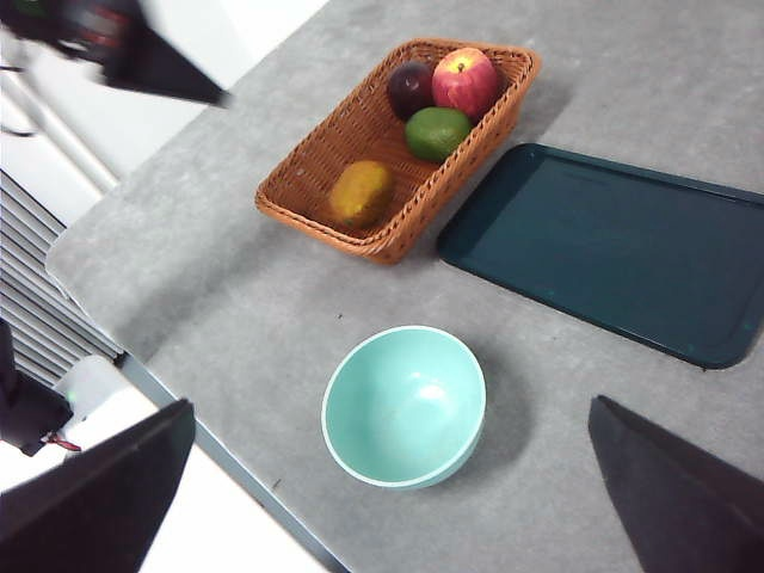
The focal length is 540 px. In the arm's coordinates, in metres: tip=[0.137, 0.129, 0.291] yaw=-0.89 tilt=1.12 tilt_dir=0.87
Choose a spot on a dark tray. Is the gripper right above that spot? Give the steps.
Dark tray: at (621, 251)
Where the gripper would land: below the picture
Error right in the picture ≈ 0.104 m
Error up in the picture ≈ 0.259 m
Picture right, in the arm's axes = (cos(yaw), sin(yaw)) = (cos(-0.89), sin(-0.89)) = (0.629, -0.777)
Picture up, in the arm's axes = (-sin(yaw), cos(yaw)) = (0.777, 0.629)
Move = error right · picture right + error up · picture up = 0.104 · (0.629, -0.777) + 0.259 · (0.777, 0.629) = (0.267, 0.082) m
Goal = tip + move = (0.137, 0.129) + (0.267, 0.082) = (0.404, 0.211) m
Length of the move = √(0.267² + 0.082²) = 0.279 m
Lined up (within 0.02 m)? 0.279 ≥ 0.02, so no
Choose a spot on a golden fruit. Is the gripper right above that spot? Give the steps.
Golden fruit: at (359, 192)
Where the gripper would land: below the picture
Error right in the picture ≈ -0.111 m
Error up in the picture ≈ 0.352 m
Picture right, in the arm's axes = (cos(yaw), sin(yaw)) = (cos(-0.89), sin(-0.89)) = (0.629, -0.777)
Picture up, in the arm's axes = (-sin(yaw), cos(yaw)) = (0.777, 0.629)
Move = error right · picture right + error up · picture up = -0.111 · (0.629, -0.777) + 0.352 · (0.777, 0.629) = (0.204, 0.308) m
Goal = tip + move = (0.137, 0.129) + (0.204, 0.308) = (0.341, 0.437) m
Length of the move = √(0.204² + 0.308²) = 0.369 m
Lined up (within 0.02 m)? 0.369 ≥ 0.02, so no
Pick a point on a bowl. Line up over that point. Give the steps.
Bowl: at (404, 407)
Where the gripper would land: below the picture
Error right in the picture ≈ -0.088 m
Error up in the picture ≈ 0.149 m
Picture right, in the arm's axes = (cos(yaw), sin(yaw)) = (cos(-0.89), sin(-0.89)) = (0.629, -0.777)
Picture up, in the arm's axes = (-sin(yaw), cos(yaw)) = (0.777, 0.629)
Move = error right · picture right + error up · picture up = -0.088 · (0.629, -0.777) + 0.149 · (0.777, 0.629) = (0.060, 0.162) m
Goal = tip + move = (0.137, 0.129) + (0.060, 0.162) = (0.197, 0.291) m
Length of the move = √(0.060² + 0.162²) = 0.173 m
Lined up before moving (within 0.02 m)? 0.173 ≥ 0.02, so no
